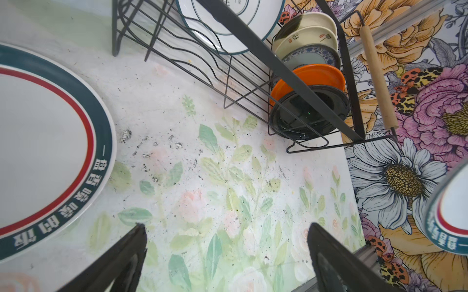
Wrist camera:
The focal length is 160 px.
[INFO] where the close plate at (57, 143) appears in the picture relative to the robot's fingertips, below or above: above
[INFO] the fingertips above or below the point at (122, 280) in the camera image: above
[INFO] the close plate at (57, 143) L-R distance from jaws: left: 18 cm
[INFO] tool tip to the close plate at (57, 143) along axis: 9 cm
